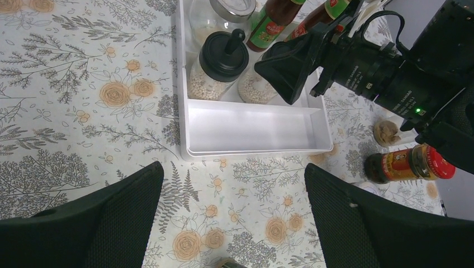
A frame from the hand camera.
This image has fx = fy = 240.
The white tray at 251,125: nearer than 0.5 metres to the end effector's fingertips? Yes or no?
Yes.

